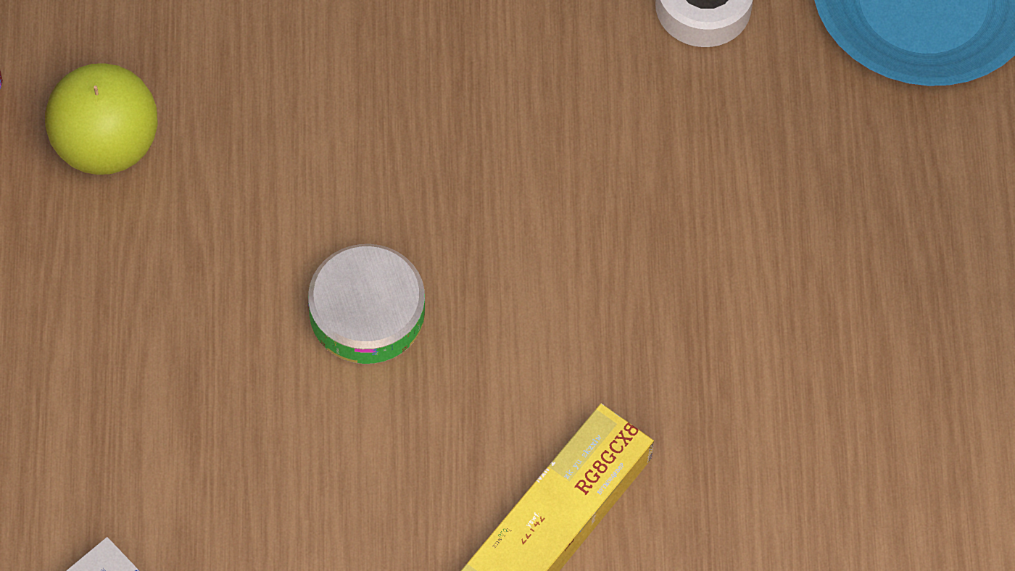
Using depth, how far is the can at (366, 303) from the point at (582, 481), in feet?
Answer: 0.7
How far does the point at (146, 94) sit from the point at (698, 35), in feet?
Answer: 1.4
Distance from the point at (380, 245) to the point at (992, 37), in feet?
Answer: 1.7
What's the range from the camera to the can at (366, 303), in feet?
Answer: 8.0
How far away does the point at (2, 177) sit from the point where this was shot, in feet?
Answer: 8.2
